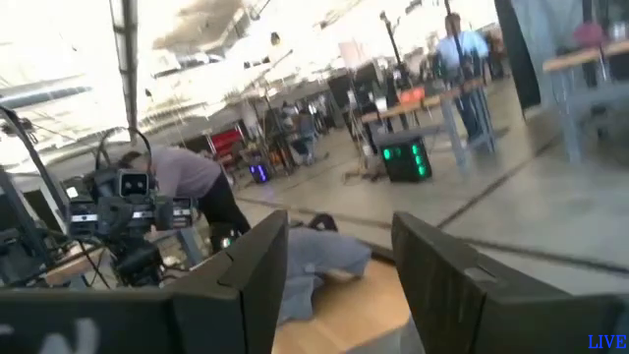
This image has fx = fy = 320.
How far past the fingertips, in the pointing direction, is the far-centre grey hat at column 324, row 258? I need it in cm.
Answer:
32.7 cm
